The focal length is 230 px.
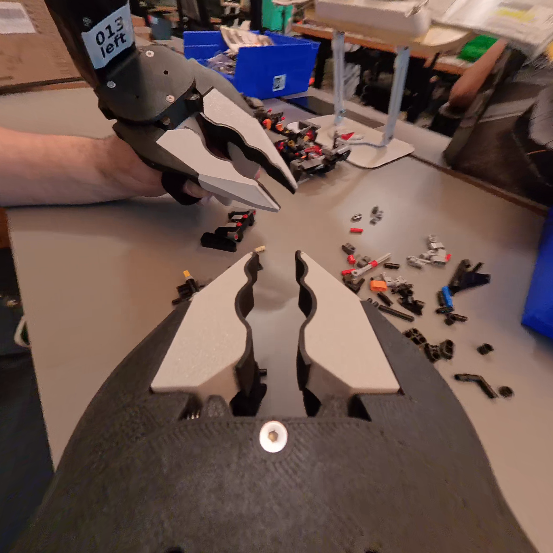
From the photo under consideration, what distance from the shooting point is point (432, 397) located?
61mm

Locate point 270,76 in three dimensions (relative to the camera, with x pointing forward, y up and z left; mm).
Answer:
(574, 494, 15)

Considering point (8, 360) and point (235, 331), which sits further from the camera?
point (8, 360)

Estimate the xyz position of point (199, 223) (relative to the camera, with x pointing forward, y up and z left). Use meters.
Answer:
(0.277, 0.063, 0.092)

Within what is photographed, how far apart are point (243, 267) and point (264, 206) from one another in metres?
0.085

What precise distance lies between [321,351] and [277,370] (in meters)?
0.113

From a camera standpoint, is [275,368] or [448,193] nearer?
[275,368]

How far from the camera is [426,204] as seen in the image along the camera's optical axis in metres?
0.340

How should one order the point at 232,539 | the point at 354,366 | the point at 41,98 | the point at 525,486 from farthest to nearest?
the point at 41,98 > the point at 525,486 > the point at 354,366 > the point at 232,539

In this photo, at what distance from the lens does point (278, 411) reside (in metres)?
0.158

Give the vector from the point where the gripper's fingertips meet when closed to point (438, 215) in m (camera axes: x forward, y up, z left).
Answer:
(0.172, 0.071, -0.225)

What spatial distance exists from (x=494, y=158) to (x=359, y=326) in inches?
18.87

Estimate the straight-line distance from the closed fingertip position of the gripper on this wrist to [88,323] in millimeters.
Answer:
165

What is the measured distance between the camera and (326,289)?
3.95 inches

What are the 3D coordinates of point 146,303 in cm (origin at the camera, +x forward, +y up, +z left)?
(20.3, -2.4, 11.4)

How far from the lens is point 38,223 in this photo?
0.842 feet

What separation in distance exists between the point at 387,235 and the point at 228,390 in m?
0.279

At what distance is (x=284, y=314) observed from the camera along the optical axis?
0.206m

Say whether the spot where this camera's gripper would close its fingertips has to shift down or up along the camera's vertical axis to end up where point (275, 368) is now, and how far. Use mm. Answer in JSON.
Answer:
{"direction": "down", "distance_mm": 85}

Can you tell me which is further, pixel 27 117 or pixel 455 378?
pixel 27 117

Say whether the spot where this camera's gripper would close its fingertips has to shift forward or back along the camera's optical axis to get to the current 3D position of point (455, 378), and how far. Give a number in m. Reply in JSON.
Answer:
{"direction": "forward", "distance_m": 0.027}

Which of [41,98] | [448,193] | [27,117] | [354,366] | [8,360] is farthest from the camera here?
[41,98]

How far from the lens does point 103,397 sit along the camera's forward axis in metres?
0.060

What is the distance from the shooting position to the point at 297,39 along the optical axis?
0.650 metres

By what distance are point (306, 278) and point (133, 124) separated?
178mm

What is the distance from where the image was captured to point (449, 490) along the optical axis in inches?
1.67

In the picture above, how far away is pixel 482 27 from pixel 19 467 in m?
0.599
